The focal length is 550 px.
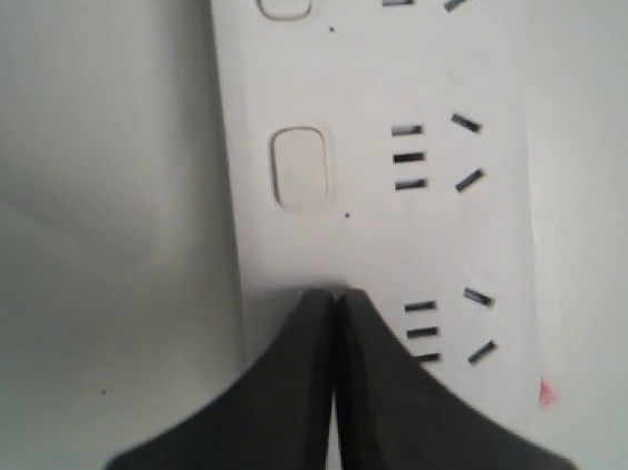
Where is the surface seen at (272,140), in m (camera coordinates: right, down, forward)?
(-0.009, -0.021, 0.119)

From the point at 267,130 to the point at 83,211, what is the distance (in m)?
0.06

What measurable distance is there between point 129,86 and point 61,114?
0.69 inches

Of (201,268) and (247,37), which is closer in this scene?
(247,37)

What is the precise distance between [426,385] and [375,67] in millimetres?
72

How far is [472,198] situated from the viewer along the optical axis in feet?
0.42

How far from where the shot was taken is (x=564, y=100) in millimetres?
156

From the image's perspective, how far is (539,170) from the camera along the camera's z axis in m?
0.16

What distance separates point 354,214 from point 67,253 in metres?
0.07

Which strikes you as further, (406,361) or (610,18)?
(610,18)

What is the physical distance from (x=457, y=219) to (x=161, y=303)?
0.08 m

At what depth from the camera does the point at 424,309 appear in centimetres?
12.9

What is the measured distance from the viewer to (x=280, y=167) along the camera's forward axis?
0.390 ft

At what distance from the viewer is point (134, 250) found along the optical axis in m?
0.14

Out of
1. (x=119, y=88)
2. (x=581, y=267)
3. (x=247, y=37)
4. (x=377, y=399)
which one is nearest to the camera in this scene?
(x=377, y=399)

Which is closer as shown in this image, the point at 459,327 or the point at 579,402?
the point at 459,327

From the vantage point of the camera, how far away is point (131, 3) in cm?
13.4

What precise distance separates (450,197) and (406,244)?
1.5cm

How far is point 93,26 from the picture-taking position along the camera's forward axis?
0.13 meters

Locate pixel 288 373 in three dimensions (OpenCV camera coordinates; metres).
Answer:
(-0.004, 0.020, 0.082)

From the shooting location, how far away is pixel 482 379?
13.3 centimetres

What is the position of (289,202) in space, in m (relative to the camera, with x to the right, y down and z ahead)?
(-0.005, -0.007, 0.121)

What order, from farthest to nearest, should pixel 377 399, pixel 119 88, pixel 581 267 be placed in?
pixel 581 267
pixel 119 88
pixel 377 399
